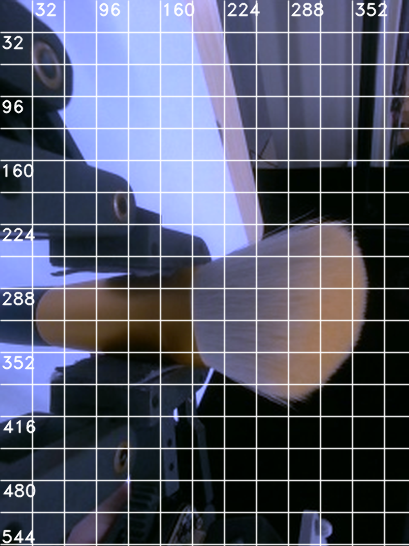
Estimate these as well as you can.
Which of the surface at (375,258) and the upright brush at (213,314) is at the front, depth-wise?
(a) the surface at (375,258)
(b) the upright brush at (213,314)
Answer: (b)
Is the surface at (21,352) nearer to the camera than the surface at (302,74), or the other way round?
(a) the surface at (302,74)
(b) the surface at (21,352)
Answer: (b)
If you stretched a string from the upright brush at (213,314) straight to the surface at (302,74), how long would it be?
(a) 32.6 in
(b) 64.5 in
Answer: (b)
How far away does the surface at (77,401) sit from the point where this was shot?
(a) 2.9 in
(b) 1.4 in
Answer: (a)
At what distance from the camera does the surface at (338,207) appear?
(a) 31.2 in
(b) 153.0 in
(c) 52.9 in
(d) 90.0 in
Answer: (c)
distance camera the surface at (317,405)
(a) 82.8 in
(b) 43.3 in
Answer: (b)
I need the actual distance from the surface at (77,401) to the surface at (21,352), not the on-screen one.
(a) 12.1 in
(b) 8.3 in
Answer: (b)
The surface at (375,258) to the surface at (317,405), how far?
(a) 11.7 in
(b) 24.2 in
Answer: (b)
